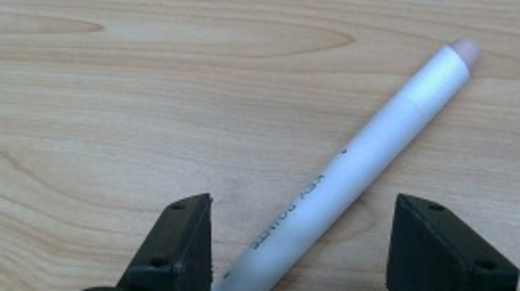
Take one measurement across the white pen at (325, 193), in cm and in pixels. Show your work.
Physical size ≈ 1.2 cm
Edge pixels: (313, 182), (344, 211)
Size in the image = √((344 - 313)² + (211 - 182)²) = 42 px
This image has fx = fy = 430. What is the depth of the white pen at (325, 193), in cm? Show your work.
Distance from the camera = focal length × physical size / size in the image = 430 × 1.2 / 42 = 12.3 cm
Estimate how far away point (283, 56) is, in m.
0.15
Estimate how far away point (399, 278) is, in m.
0.10
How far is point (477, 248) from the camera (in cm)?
7.4
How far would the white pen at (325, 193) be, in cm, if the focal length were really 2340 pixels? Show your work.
Distance from the camera = focal length × physical size / size in the image = 2340 × 1.2 / 42 = 66.9 cm
